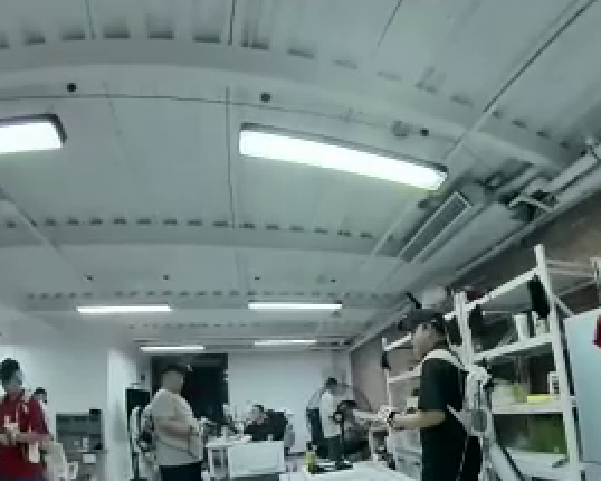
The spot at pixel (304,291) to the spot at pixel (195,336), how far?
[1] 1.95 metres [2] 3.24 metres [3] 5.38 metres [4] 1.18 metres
1
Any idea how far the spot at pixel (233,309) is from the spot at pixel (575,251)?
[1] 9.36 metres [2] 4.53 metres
2
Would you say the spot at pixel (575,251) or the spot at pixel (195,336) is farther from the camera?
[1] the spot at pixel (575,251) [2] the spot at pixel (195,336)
2
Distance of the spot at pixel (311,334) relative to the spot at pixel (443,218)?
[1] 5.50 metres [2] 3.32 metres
2
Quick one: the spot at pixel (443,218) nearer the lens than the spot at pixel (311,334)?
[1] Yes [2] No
1
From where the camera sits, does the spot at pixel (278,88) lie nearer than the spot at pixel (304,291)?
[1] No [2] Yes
2
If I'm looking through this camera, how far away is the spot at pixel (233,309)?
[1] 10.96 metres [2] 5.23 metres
2
